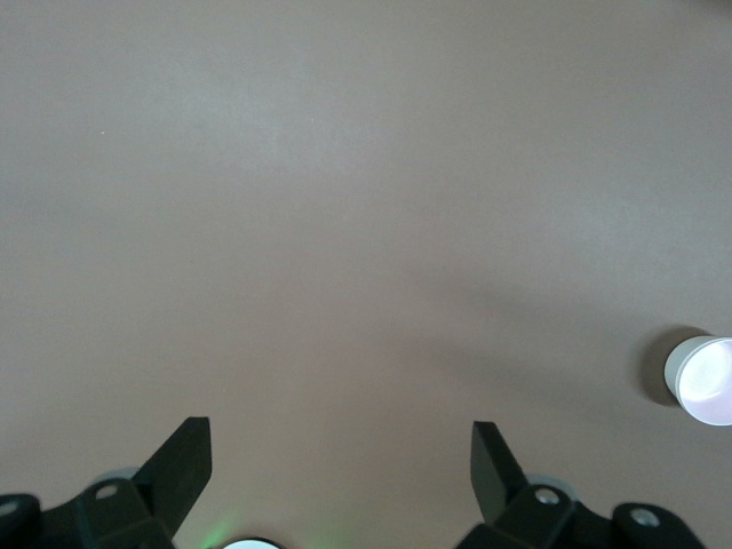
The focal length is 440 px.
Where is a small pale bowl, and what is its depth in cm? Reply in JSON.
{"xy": [700, 381], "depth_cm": 60.2}
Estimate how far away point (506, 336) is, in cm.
62.0
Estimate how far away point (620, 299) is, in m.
0.605
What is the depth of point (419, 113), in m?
0.577
